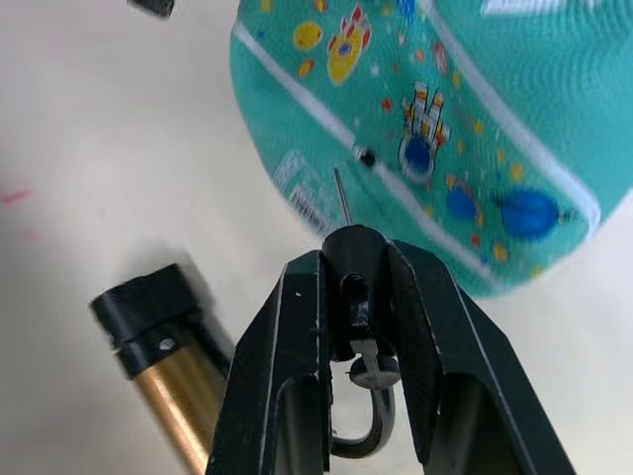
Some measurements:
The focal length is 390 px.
I need to know: is the spot at (407,81) over 4in from the camera?
1: No 2: Yes
2
Say how far the spot at (451,149) is from the spot at (438,150).
0.2in
Which object, the spot at (451,149) or the spot at (388,247), has more distance to the camera?
1: the spot at (451,149) 2: the spot at (388,247)
1
which of the spot at (534,95) and the spot at (438,150) does the camera see from farther away
1: the spot at (534,95) 2: the spot at (438,150)
2
What's the length of the vector from the spot at (534,95) to the spot at (388,247)?
1: 3.6in 2: 2.0in 3: 6.7in
1
How far away does the spot at (174,419) sit from the point where this was shot?
1: 6.7in 2: 3.5in 3: 1.9in 4: 1.0in
1
Depth estimate for the spot at (284,282), please.
1: 25.5in 2: 12.6in 3: 3.1in 4: 6.2in
3
